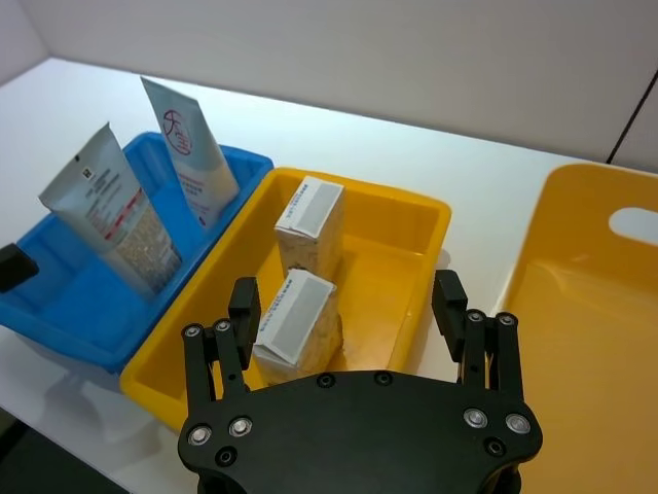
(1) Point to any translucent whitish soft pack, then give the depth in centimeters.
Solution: (108, 211), 28.1cm
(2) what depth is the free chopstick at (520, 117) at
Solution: No free chopstick in view, so I can't say.
